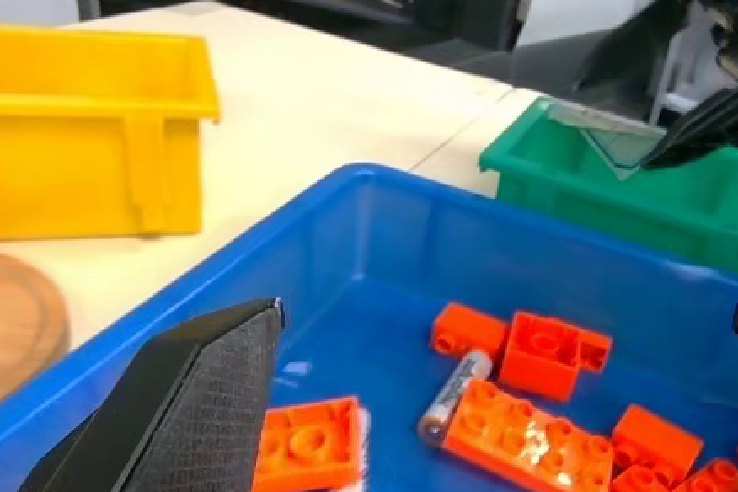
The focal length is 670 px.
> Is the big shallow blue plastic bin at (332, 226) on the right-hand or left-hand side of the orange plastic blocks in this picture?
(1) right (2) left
2
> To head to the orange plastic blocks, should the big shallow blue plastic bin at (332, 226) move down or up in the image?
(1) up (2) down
2
